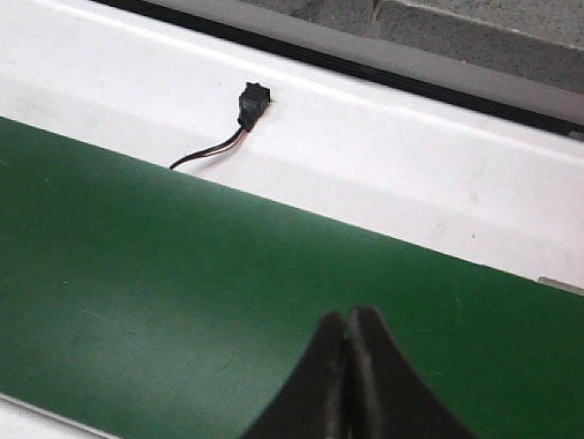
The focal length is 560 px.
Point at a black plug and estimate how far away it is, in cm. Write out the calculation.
Location: (254, 99)
Opposite edges: (240, 125), (261, 86)
Span in the image = sqrt((261 - 240)**2 + (125 - 86)**2) = 44 px
Actual span ~ 3.7 cm
Distance = focal length * actual span / span in the image = 560 * 3.7 / 44 = 47.1 cm
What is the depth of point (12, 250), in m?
0.317
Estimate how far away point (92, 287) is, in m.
0.308
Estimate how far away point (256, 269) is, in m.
0.316
